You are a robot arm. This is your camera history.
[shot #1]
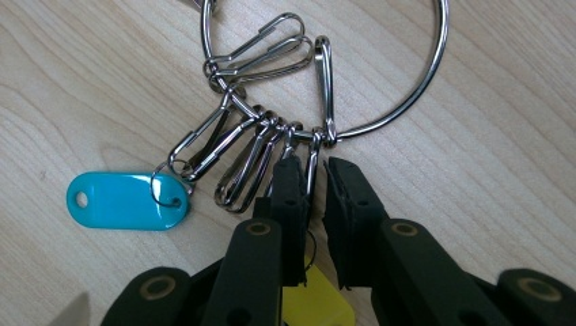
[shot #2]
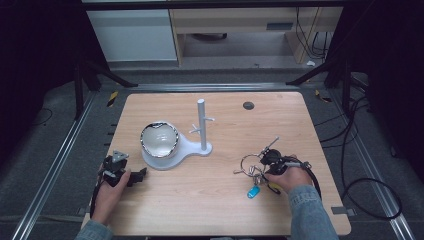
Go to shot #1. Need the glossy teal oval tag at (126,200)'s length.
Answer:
About 46 millimetres.
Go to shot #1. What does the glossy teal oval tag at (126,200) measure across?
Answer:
About 21 millimetres.
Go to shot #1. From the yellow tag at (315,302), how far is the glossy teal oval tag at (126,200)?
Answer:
About 79 millimetres.
